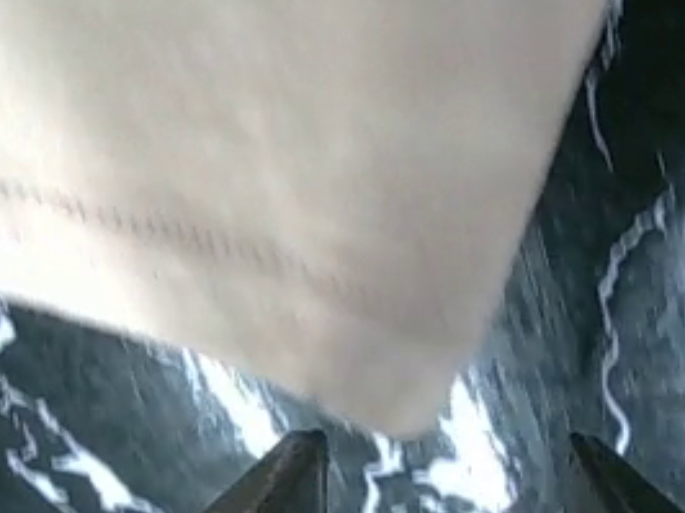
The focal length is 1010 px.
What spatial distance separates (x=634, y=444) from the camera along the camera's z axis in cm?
15.4

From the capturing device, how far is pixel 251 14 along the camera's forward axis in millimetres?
115

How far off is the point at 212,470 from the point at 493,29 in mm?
102

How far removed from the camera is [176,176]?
0.435 feet

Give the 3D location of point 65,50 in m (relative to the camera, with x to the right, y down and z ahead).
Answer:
(-0.032, -0.024, 0.123)

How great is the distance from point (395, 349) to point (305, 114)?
0.129ft

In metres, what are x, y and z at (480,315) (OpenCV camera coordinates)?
(0.019, 0.008, 0.138)

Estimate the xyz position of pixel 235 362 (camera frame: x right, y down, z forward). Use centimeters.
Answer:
(-1.6, 1.6, 15.2)

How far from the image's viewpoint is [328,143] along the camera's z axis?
12.4 cm

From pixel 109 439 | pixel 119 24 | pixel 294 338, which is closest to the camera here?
pixel 119 24

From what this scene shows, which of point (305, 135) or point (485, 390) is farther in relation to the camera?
point (485, 390)

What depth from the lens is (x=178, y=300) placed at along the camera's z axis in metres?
0.146

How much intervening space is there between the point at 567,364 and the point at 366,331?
0.030 meters

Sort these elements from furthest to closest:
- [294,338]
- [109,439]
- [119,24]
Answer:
[109,439]
[294,338]
[119,24]

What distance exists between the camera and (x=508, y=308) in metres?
0.140

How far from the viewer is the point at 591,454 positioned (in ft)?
0.419

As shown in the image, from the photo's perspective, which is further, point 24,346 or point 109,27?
point 24,346

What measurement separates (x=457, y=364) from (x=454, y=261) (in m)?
0.020

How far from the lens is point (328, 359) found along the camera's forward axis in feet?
0.485

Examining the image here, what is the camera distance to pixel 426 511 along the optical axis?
0.176 meters

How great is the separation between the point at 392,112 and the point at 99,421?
86 millimetres

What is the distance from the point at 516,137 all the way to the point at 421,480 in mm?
74
